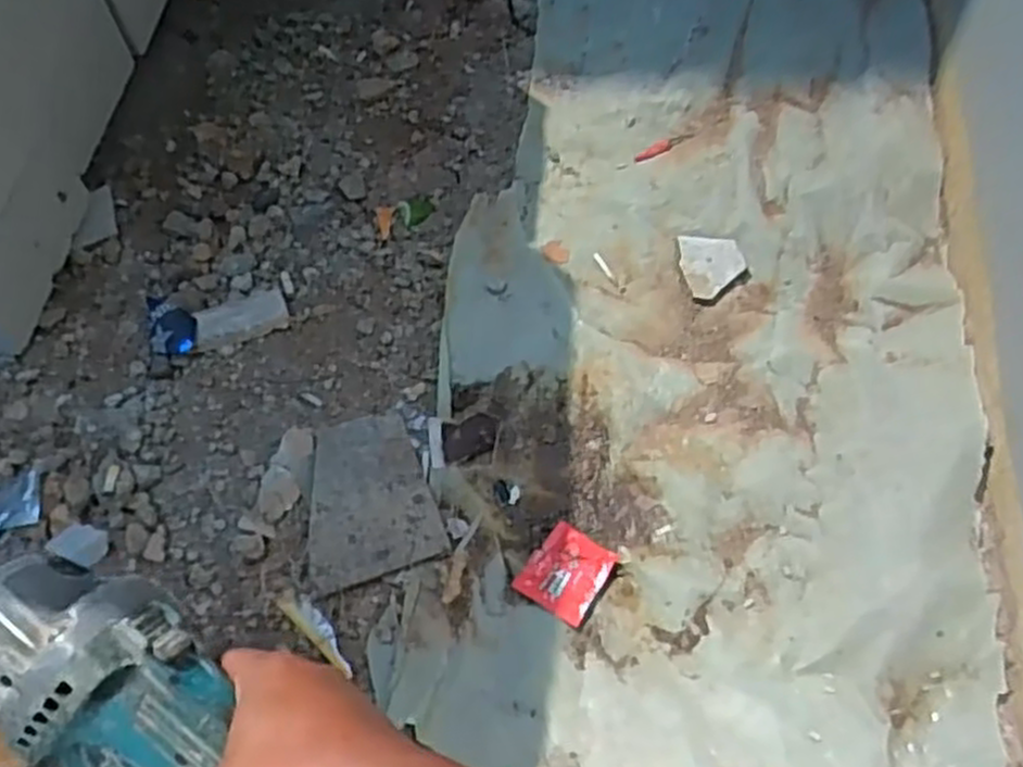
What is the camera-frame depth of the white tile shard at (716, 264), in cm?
88.1
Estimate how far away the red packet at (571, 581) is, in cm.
73.3
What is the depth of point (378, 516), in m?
0.750
